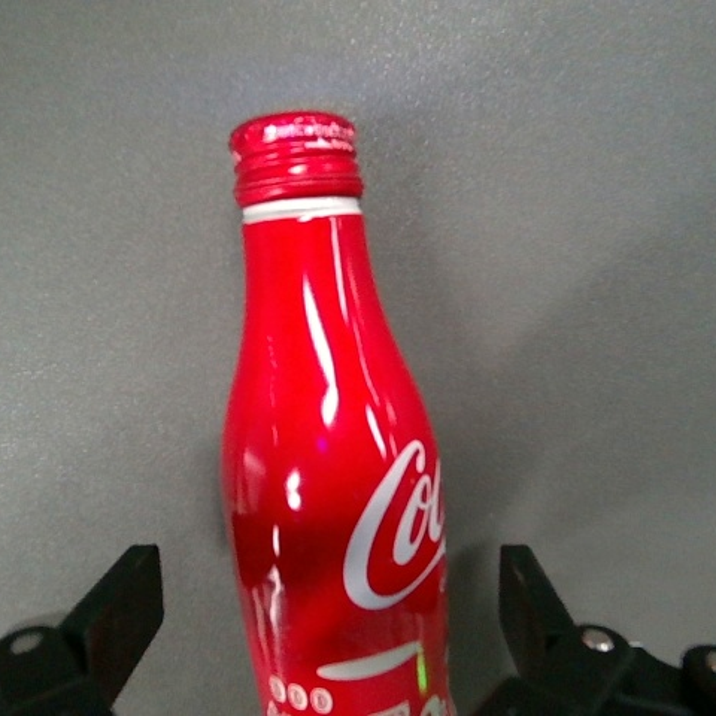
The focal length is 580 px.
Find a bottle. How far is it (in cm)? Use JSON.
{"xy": [328, 451], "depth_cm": 11.4}
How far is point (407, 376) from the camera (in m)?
0.13
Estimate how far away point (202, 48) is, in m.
0.15
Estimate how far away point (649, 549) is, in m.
0.17
